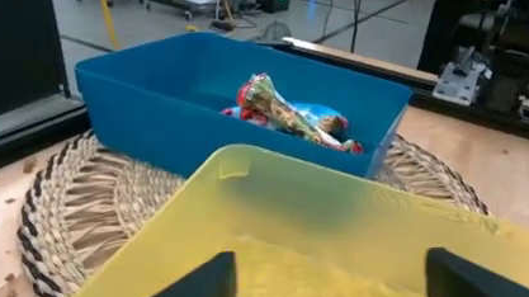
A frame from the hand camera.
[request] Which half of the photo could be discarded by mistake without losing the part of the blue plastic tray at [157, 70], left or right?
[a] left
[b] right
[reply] [b] right
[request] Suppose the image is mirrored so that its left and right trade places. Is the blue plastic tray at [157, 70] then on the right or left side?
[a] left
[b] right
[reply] [b] right
